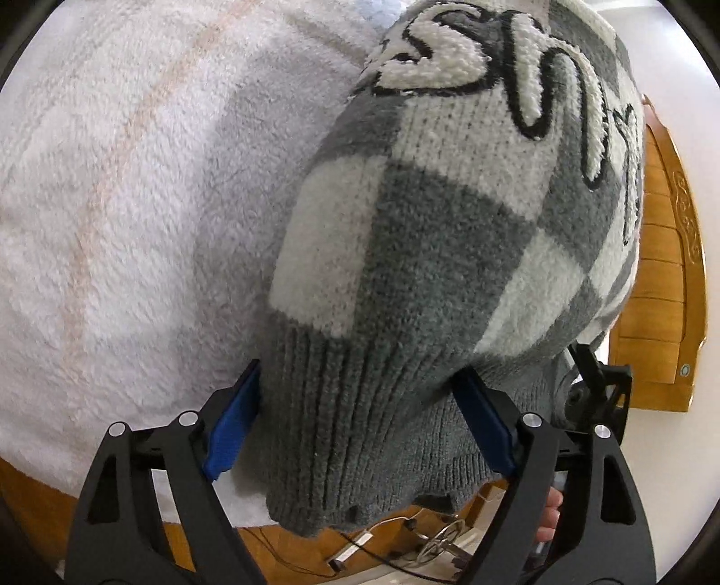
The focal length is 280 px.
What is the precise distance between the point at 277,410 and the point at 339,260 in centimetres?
5.6

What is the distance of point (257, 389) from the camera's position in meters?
0.091

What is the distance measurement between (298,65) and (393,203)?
0.113 metres

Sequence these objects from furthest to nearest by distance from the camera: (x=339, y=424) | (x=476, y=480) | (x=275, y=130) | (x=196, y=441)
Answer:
1. (x=476, y=480)
2. (x=275, y=130)
3. (x=339, y=424)
4. (x=196, y=441)

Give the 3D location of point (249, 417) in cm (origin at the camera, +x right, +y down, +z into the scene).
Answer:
(-4.0, 4.4, 8.5)

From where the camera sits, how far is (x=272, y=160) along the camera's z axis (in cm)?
10.6

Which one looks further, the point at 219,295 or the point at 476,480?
the point at 476,480

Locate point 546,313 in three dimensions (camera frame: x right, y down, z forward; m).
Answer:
(0.074, 0.008, 0.092)

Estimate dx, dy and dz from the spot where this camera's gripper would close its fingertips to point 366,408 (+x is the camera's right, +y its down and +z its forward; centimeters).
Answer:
(0.2, 0.1, -5.0)

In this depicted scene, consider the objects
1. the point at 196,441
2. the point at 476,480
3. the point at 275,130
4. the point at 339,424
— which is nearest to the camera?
the point at 196,441

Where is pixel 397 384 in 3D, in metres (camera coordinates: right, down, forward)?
(0.011, 0.028, 0.080)

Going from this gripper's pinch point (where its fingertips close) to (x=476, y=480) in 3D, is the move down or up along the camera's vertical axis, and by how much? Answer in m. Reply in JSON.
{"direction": "down", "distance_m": 0.085}

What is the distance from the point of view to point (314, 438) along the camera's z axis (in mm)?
84

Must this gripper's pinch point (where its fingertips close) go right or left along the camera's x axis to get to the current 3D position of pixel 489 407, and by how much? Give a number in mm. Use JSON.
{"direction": "right", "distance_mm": 42}

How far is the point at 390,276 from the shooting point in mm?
71

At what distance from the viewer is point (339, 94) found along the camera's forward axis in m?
0.122

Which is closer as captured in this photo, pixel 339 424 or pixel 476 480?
pixel 339 424

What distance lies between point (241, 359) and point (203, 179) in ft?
0.243

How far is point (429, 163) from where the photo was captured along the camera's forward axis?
0.065 m

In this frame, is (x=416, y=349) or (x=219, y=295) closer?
(x=416, y=349)

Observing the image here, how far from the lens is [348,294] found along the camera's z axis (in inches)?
2.85

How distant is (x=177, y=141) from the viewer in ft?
0.264

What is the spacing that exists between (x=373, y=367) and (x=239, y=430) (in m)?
0.050

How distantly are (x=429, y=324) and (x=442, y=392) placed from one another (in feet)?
0.139

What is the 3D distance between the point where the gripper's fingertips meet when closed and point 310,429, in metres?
0.051

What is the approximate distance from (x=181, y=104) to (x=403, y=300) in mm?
120

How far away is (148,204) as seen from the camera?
0.077 metres
